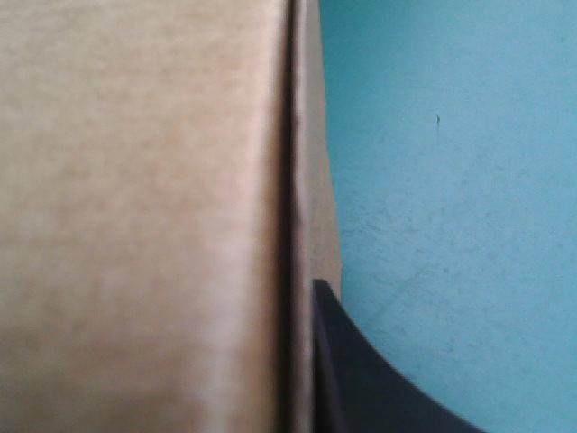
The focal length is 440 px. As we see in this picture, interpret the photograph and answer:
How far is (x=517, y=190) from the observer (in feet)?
0.74

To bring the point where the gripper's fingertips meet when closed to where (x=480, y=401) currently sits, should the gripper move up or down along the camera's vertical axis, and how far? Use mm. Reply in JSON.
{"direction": "down", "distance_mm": 59}

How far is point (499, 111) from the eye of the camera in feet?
0.79

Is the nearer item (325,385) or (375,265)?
(325,385)

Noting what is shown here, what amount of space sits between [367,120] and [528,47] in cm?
9.7

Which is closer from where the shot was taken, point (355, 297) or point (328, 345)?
point (328, 345)

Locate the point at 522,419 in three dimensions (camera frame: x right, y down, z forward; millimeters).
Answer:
(101, 96, 193)

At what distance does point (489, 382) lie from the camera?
200mm

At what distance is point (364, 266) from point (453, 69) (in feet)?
0.40

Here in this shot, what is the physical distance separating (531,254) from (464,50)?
11.8 cm

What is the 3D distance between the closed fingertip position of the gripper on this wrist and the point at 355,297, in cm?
10.5

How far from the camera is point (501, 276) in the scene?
0.21 m

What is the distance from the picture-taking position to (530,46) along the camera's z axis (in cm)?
24.9

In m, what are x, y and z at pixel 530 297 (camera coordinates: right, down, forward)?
(0.113, 0.047, 0.208)

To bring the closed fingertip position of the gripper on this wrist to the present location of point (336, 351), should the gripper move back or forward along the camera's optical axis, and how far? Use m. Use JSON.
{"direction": "back", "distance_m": 0.039}

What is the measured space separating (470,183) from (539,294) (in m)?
0.06

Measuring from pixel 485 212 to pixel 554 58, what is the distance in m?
0.10

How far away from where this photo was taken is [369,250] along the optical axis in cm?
22.7

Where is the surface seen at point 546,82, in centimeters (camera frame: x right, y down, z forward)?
(13.9, -6.0, 24.0)

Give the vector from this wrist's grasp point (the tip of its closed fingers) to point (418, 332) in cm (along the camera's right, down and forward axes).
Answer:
(6.1, 3.2, 8.9)

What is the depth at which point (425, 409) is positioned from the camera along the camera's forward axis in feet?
0.21

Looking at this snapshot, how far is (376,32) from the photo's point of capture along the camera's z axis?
269mm

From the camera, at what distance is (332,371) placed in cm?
7.7
